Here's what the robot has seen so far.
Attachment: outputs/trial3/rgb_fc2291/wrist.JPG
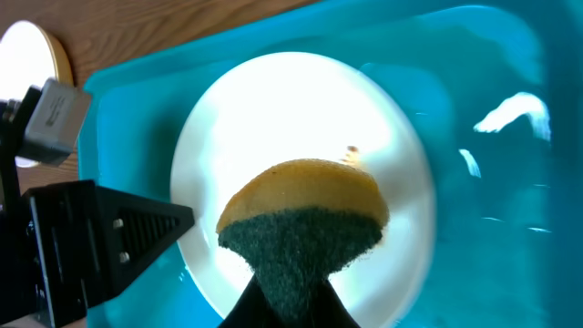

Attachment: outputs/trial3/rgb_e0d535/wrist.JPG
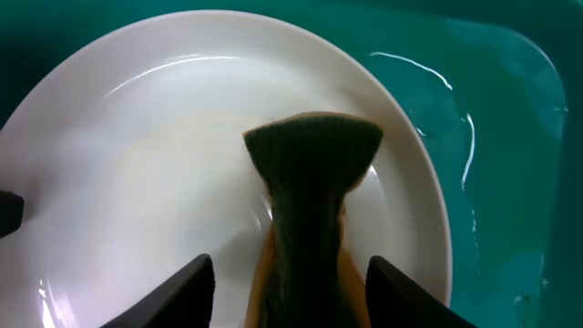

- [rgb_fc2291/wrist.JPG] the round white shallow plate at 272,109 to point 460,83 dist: 0.112 m
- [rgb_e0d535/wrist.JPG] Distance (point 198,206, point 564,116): 0.160 m
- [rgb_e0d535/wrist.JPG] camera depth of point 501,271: 0.119 m
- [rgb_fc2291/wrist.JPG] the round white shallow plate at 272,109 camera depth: 0.202 m
